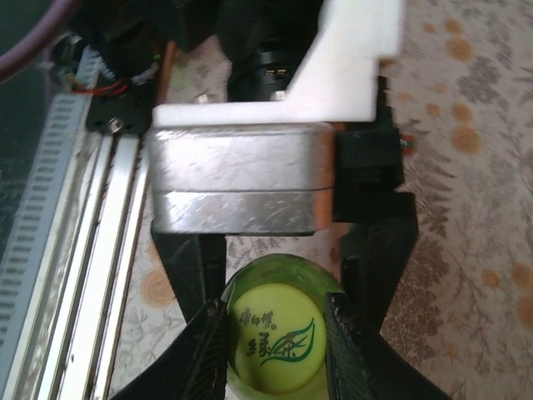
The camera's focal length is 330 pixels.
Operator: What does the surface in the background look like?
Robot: A pale surface with a floral pattern
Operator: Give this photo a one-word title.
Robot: Grasp
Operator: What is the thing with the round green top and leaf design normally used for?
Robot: It looks like a bottle cap, which is used to seal a drink bottle.
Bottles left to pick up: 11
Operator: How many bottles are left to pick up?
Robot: 11 bottles
